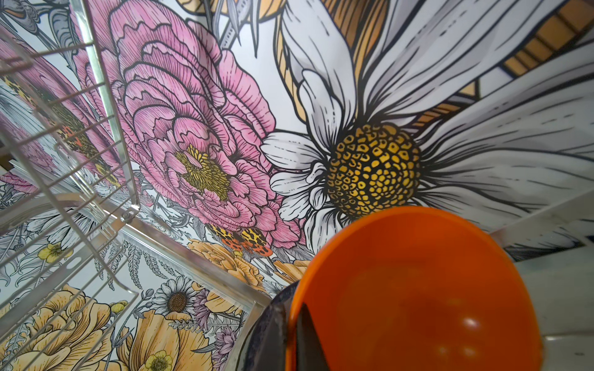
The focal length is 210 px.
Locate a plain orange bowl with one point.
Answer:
(418, 289)

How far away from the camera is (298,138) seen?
18.7cm

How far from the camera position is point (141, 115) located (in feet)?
0.876

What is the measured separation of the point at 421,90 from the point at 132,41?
24.8 cm

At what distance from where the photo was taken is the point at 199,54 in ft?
0.565

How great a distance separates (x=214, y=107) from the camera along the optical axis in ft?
0.669

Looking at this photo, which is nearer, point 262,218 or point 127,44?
point 127,44

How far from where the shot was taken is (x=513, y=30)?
0.096m

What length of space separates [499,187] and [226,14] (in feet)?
0.723

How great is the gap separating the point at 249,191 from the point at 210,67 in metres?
0.141

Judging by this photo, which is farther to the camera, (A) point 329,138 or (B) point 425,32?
(A) point 329,138

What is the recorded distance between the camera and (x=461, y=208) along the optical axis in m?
0.168

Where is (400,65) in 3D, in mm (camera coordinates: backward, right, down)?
(-121, 64, -72)

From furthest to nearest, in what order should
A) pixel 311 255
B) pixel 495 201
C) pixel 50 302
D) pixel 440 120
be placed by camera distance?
pixel 50 302
pixel 311 255
pixel 495 201
pixel 440 120

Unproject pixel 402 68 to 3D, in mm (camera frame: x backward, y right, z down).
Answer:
(-122, 66, -71)

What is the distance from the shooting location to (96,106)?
29.8 cm

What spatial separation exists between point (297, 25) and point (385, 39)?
5.4 centimetres

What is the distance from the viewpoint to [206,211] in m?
0.381
